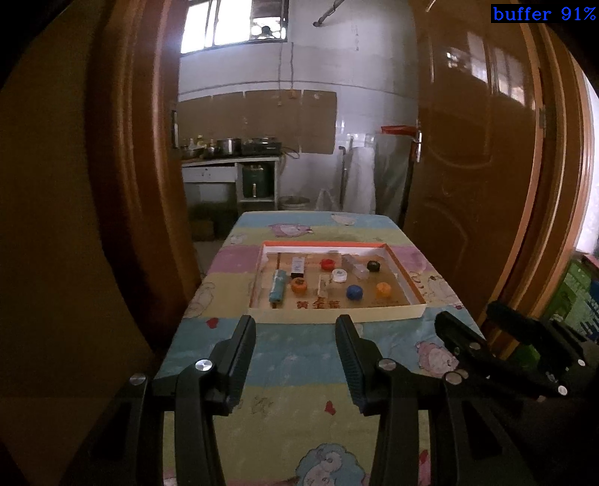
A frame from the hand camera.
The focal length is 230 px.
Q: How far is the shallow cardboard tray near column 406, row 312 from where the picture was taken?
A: 35.0 centimetres from the camera.
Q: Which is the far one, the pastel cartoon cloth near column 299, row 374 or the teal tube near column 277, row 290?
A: That would be the teal tube.
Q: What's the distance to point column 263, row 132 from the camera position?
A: Roughly 197.0 centimetres.
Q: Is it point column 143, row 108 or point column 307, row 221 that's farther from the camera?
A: Point column 307, row 221 is further away.
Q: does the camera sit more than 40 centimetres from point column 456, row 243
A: Yes
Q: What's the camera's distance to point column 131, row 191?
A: Its depth is about 22.8 centimetres.
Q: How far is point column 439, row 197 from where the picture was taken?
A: Roughly 86.2 centimetres.
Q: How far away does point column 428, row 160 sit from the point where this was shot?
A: Roughly 93.4 centimetres.
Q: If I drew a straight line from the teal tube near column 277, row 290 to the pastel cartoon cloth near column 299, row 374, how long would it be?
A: approx 16.3 centimetres
